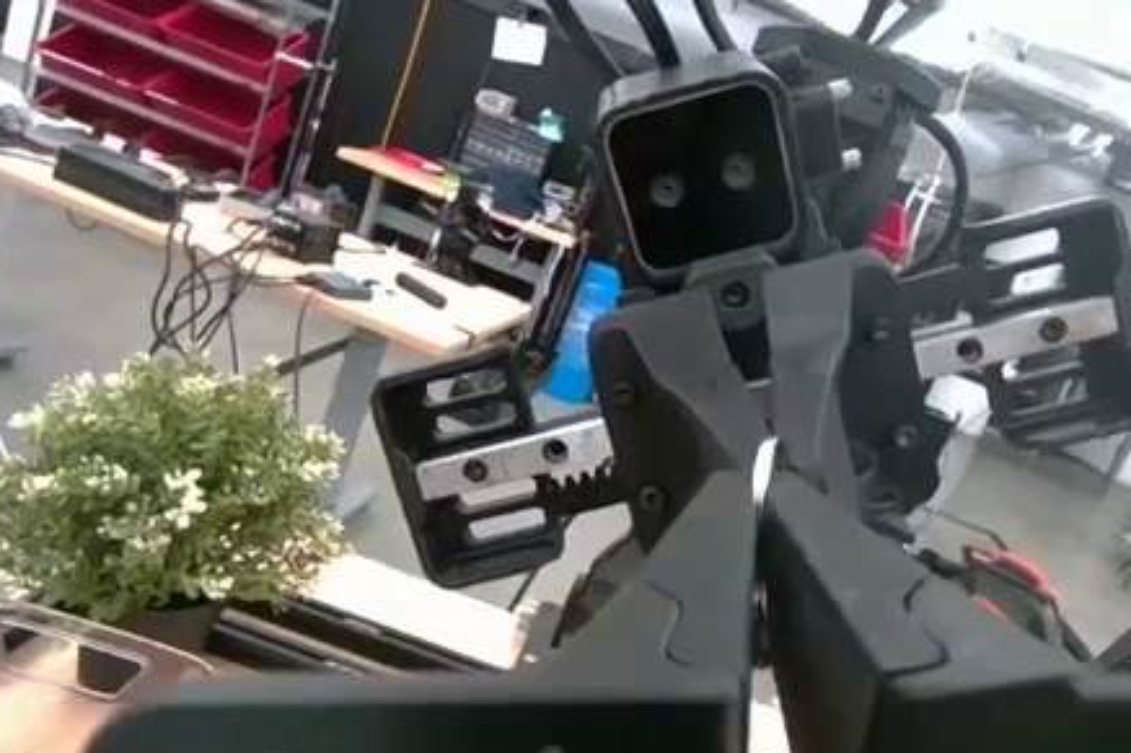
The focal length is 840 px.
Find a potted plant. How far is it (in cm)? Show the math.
Pixel: (148, 518)
Edge pixels: (51, 392), (254, 602)
Size in pixels = √((254 - 51)² + (602 - 392)²) = 292 px
Actual size ≈ 16.6 cm
Depth = focal length · actual size / size in pixels = 840 · 16.6 / 292 = 47.8 cm
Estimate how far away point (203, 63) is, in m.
4.136
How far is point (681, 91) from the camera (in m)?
0.199
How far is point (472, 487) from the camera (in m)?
0.210
